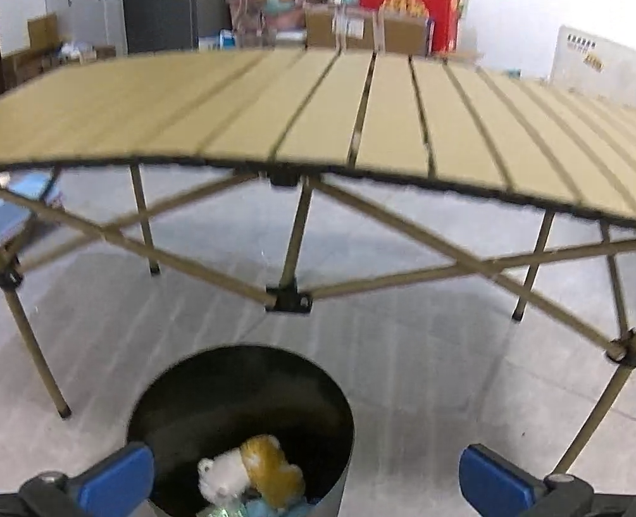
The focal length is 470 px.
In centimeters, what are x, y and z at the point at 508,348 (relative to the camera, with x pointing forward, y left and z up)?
(89.5, -39.0, -17.4)

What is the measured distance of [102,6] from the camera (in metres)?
2.625

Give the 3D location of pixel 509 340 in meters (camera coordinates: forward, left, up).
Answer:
(0.917, -0.400, -0.161)

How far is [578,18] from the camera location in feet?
5.623

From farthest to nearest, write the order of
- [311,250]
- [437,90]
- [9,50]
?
[9,50] → [311,250] → [437,90]

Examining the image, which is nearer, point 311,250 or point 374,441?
point 374,441

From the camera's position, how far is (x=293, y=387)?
515 millimetres

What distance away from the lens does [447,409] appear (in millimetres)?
767

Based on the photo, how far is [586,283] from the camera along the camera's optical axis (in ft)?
3.619

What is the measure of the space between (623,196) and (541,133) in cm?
14.2

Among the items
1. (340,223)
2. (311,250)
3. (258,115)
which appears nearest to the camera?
(258,115)

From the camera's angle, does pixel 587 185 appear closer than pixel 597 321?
Yes

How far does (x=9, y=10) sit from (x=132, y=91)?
3.347m

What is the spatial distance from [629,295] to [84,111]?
4.237ft

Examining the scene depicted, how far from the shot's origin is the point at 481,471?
3.99 inches

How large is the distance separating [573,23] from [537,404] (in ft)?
6.054

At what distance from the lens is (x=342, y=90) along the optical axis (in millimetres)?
537

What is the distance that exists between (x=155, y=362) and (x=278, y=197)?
27.16 inches

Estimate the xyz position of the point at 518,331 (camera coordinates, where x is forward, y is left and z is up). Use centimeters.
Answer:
(94.2, -43.3, -14.6)

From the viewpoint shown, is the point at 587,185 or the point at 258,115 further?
the point at 258,115

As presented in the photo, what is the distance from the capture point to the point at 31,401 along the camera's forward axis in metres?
0.743

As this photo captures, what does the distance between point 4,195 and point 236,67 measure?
1.251 ft

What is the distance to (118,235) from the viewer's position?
1.580ft
